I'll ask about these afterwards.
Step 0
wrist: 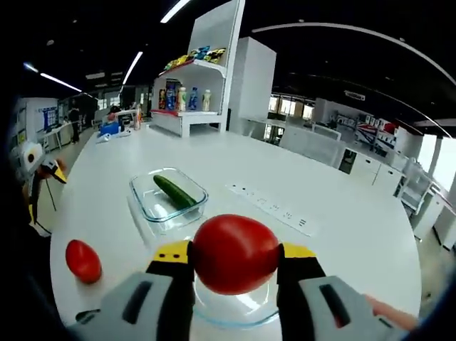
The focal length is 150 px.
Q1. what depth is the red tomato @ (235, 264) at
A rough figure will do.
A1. 3 inches

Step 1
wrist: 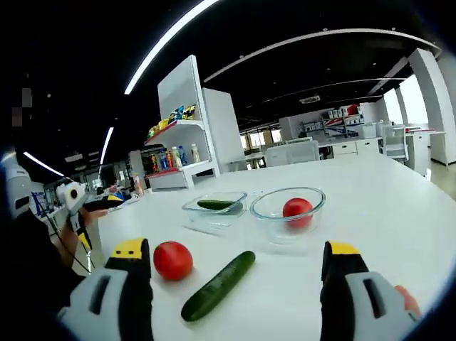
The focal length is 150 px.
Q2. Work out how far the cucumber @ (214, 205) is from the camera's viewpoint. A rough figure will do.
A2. 19 inches

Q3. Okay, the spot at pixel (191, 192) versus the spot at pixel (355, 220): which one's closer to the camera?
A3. the spot at pixel (355, 220)

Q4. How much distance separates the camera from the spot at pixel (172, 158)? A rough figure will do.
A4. 49 inches

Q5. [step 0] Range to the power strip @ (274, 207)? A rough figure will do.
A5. 15 inches

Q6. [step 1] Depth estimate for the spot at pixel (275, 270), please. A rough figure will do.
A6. 8 inches

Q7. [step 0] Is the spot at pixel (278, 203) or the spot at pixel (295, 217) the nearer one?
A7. the spot at pixel (295, 217)

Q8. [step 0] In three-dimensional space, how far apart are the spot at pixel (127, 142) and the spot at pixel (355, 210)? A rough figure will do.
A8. 48 inches

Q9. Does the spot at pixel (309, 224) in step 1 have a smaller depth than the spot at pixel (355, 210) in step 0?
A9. yes

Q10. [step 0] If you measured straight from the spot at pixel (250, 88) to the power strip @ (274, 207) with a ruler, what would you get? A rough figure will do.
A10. 113 inches

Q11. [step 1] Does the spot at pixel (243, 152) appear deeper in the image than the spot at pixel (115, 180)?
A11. no

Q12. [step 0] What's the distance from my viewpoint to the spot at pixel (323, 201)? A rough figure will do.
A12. 17 inches

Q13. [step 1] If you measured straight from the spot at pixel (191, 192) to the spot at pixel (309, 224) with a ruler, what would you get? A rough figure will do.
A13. 31 inches

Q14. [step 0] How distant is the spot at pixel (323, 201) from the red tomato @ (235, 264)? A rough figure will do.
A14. 18 inches

